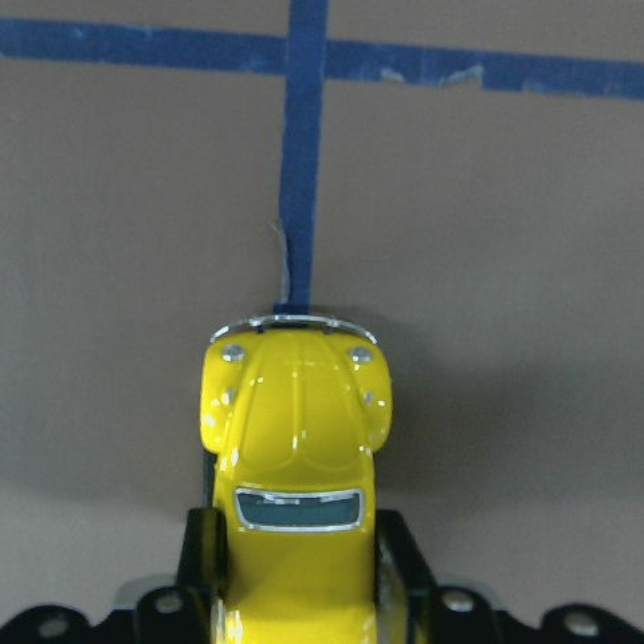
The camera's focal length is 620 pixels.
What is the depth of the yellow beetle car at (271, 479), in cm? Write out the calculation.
Real span ≈ 3.6 cm
Opposite edges: (213, 479), (373, 479)
Apparent span = 373 - 213 = 160 px
Depth = focal length × real span / apparent span = 620 × 3.6 / 160 = 13.9 cm
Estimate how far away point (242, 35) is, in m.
0.160
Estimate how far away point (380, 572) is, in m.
0.139
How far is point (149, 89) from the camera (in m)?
0.161
